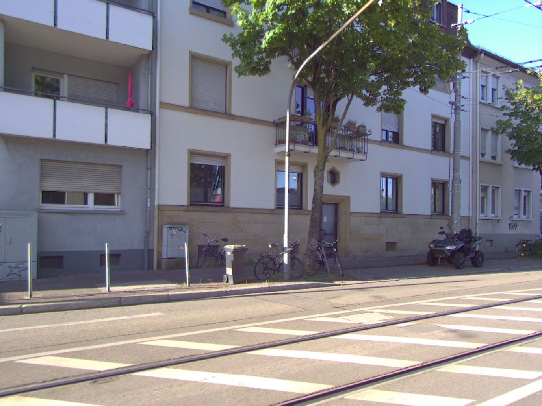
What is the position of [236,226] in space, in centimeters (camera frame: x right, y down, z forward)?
(-123, 78, 1339)

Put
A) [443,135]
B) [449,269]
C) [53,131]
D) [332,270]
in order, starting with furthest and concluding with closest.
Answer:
[443,135], [449,269], [332,270], [53,131]

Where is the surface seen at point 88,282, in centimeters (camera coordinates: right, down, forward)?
(-420, 175, 849)

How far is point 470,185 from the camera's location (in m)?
22.2

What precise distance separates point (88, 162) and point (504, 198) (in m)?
23.3

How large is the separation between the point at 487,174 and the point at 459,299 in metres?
17.7

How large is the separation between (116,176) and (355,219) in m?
10.1

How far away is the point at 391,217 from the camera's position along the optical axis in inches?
720

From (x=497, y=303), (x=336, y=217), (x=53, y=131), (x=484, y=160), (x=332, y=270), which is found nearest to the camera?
(x=497, y=303)

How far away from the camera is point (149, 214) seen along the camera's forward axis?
11555 mm

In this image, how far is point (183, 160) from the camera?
12332mm

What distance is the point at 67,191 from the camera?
10400mm

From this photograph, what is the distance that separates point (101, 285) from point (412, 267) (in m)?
10.6

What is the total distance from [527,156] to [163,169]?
728 inches

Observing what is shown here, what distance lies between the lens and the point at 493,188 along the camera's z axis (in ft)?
78.4

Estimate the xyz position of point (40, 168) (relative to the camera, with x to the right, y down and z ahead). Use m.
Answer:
(-6.20, -0.90, 9.95)

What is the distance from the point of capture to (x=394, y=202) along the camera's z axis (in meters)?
18.8

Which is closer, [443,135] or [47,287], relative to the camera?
[47,287]

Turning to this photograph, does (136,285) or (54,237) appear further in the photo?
(54,237)

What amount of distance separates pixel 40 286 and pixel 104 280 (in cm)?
134

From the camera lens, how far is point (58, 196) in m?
10.3

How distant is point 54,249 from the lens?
999 cm

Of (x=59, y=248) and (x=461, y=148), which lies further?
(x=461, y=148)
